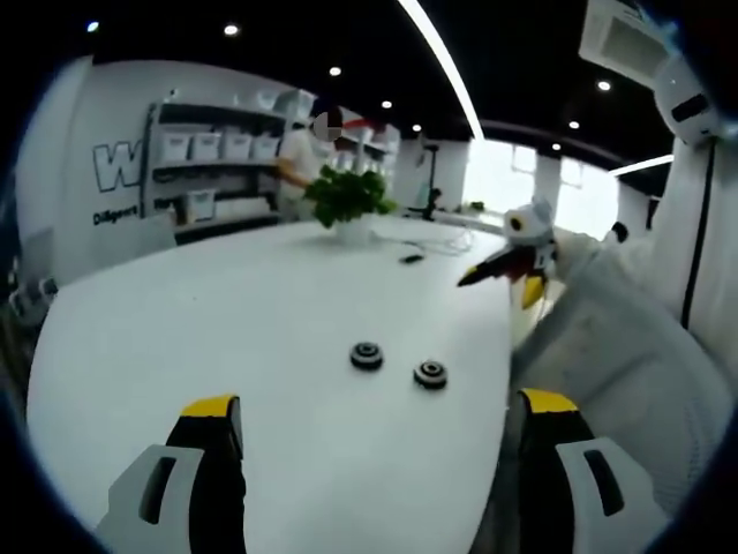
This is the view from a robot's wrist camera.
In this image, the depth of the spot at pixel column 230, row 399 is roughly 8.4 cm.
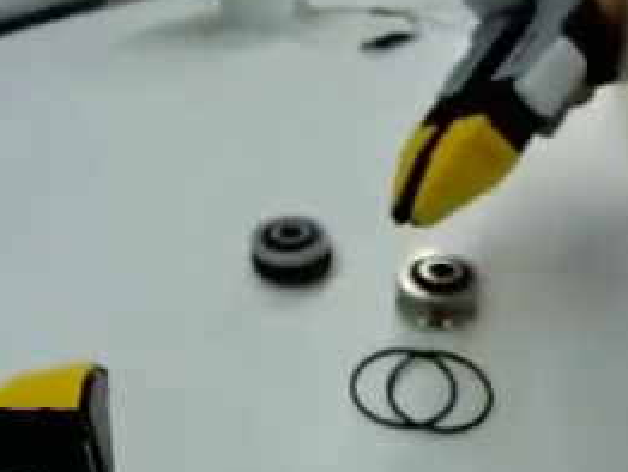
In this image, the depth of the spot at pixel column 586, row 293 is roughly 24.1 cm.
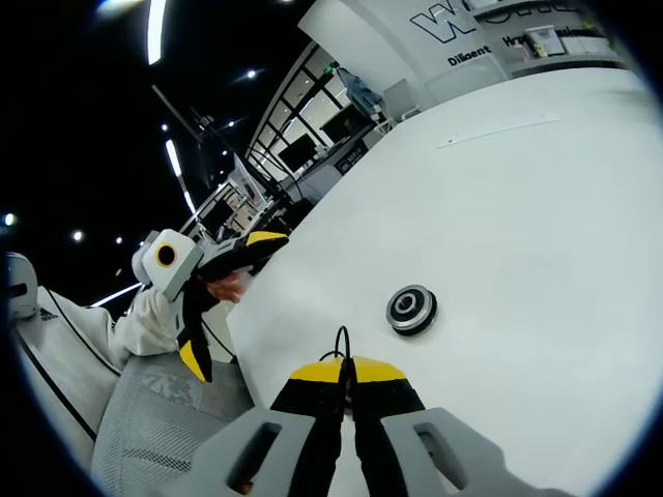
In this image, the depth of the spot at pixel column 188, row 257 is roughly 21.6 cm.
